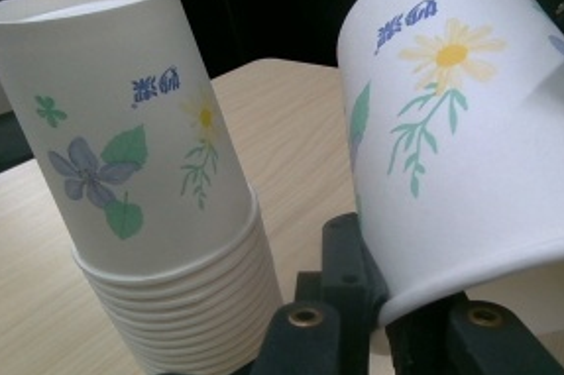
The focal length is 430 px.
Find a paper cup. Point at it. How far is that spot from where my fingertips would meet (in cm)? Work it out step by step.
Where the fingertips would meet: at (367, 250), depth: about 11.4 cm
Paper cup: at (91, 48), depth: about 10.7 cm
Forward = object depth - fingertip depth = 10.7 - 11.4 = -0.7 cm
Right of the fingertips: about -7.0 cm
Down from the fingertips: about -5.1 cm
Total distance = sqrt(forward^2 + right^2 + down^2) = sqrt((-0.7)^2 + (-7.0)^2 + (-5.1)^2) = 8.7 cm
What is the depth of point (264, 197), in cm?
35.6
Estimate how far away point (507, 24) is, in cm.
8.3
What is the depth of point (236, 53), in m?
1.45
